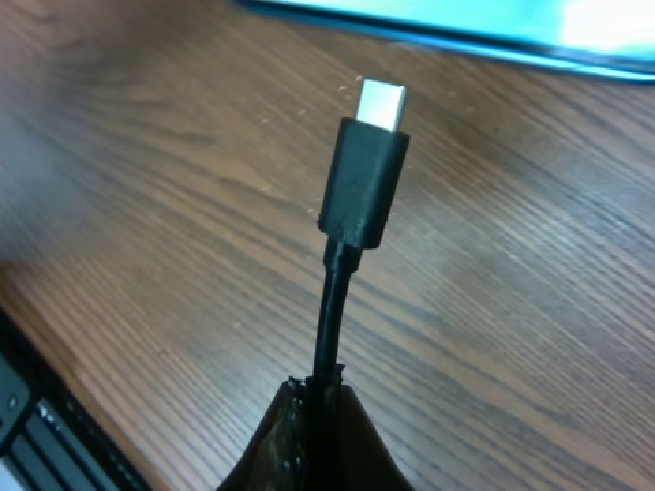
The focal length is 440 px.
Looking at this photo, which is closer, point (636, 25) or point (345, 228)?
point (345, 228)

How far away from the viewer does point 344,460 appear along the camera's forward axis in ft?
0.205

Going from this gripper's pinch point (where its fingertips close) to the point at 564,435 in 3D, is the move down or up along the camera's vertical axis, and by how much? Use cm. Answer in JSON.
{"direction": "down", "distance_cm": 5.8}

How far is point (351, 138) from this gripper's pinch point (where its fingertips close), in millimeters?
56

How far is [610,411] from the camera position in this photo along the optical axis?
20.7 cm

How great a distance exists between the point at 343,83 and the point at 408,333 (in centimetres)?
14.6

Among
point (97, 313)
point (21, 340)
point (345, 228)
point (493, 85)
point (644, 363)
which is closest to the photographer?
point (345, 228)

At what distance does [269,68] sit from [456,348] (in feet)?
0.645

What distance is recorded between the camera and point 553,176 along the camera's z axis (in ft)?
0.714

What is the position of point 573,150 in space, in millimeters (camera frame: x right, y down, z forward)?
(121, -47, 215)

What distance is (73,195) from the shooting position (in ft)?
1.053

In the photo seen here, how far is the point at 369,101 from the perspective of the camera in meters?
0.075

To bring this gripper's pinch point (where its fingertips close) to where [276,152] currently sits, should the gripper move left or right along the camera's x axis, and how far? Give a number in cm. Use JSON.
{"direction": "left", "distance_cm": 3.1}

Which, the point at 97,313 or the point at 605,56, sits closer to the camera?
the point at 605,56

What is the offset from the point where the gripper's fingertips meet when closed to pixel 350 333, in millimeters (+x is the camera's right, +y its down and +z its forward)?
(13, 15, 154)

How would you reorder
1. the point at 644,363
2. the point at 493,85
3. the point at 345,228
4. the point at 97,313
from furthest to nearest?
the point at 97,313, the point at 493,85, the point at 644,363, the point at 345,228

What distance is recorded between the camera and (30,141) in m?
0.338

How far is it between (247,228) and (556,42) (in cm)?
19.5

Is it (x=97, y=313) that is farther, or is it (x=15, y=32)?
(x=15, y=32)

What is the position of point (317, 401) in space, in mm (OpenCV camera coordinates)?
(-2, 30, 84)

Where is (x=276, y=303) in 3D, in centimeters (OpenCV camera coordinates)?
(-3.0, 3.4, 26.4)

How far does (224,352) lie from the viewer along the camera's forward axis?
0.902ft

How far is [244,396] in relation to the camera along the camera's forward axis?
26.9cm

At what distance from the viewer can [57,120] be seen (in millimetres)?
329

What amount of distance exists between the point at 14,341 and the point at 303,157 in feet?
0.846

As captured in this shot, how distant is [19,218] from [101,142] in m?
0.096

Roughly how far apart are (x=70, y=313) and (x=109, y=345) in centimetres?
4.3
